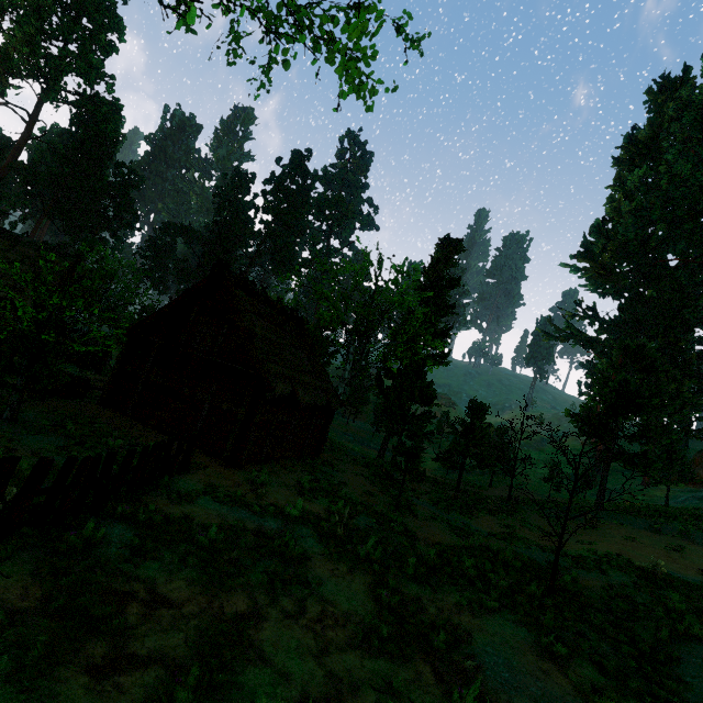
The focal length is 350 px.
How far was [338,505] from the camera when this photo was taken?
39.5ft

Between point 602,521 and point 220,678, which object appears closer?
point 220,678

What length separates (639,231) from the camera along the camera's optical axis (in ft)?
157

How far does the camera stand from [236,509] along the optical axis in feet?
32.3

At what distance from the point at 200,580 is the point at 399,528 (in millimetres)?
7548

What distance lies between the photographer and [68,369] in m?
22.8

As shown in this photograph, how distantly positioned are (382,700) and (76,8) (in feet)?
262

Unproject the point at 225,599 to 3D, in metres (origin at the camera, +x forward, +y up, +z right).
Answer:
(6.03, -4.25, -2.16)

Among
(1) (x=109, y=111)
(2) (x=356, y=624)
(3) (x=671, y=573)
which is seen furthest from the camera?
(1) (x=109, y=111)

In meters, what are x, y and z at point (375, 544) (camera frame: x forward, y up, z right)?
(10.16, -5.57, 0.68)

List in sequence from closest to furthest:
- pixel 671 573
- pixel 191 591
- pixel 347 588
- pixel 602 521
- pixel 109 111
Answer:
pixel 191 591 < pixel 347 588 < pixel 671 573 < pixel 602 521 < pixel 109 111

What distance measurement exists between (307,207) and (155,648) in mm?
66567

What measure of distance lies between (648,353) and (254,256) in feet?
191

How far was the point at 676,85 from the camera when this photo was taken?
58469 mm

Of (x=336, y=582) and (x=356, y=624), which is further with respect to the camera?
(x=336, y=582)

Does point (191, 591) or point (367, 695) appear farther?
point (191, 591)

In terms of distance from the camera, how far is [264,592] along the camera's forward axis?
6547mm

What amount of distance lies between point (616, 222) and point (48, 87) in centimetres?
8345

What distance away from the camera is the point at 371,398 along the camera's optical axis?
6575 cm

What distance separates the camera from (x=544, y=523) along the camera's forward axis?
810 inches

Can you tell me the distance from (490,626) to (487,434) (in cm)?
1556

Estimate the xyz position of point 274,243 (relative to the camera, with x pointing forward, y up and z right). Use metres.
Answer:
(64.62, 19.89, -14.24)

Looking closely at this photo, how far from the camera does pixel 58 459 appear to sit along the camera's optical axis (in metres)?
9.40
